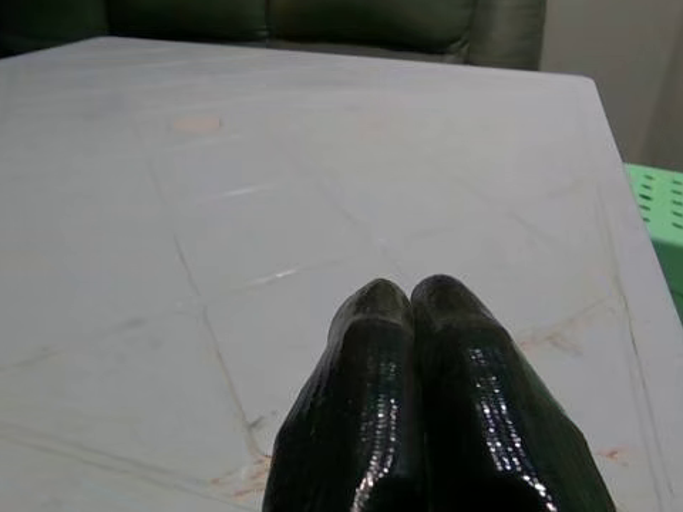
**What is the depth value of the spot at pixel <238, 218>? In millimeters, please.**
approx. 371mm

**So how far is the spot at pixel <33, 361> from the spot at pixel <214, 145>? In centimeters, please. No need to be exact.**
approx. 28cm

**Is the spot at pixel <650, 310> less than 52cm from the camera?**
yes

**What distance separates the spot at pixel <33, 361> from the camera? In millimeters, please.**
approx. 246mm

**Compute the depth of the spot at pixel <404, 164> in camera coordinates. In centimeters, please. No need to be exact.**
approx. 46cm

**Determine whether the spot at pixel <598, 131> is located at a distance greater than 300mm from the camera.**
yes

